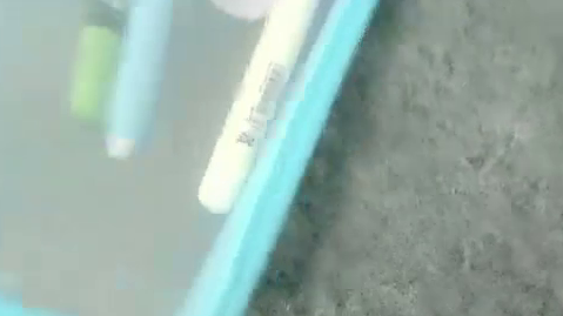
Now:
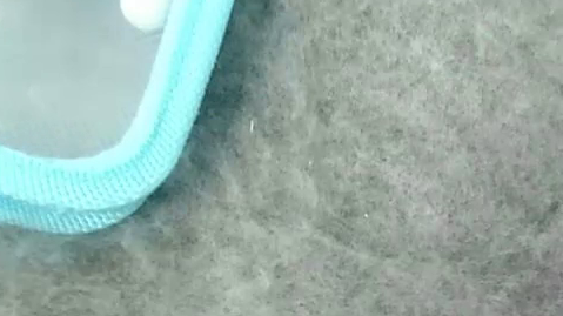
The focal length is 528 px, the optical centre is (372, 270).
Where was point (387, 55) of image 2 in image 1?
[395, 257]
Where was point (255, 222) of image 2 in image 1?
out of view
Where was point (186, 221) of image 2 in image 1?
out of view
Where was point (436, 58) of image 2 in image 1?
[433, 261]
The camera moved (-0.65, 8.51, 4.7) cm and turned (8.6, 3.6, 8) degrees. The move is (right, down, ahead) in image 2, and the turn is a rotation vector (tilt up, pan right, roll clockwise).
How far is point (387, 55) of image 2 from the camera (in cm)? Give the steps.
Same point in image 1: (395, 257)
Lens distortion: small
Corrected for the turn = (395, 257) rotated by (-8.6, -3.6, -8) degrees = (365, 336)
Parallax in y = 336 - 55 = 281 px
Pixels from centre = 336 - 270 = 66 px
Depth = (focal length × move down - pixels from centre × move ahead) / parallax = (528 × 8.51 - 66 × 4.7) / 281 = (4493.28 - 310.2) / 281 = 4183.08 / 281 = 14.9 cm
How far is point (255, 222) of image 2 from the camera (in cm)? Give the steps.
Same point in image 1: out of view, so can't triangulate
Depth ≈ 13.8 cm
